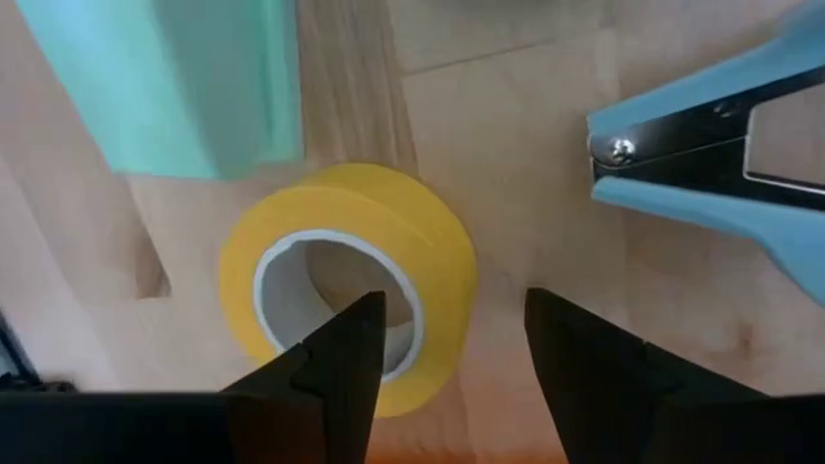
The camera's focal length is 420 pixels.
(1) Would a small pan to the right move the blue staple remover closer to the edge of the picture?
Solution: No
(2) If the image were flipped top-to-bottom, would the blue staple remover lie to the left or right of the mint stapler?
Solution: Right
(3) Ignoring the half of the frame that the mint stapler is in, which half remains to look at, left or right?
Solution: Right
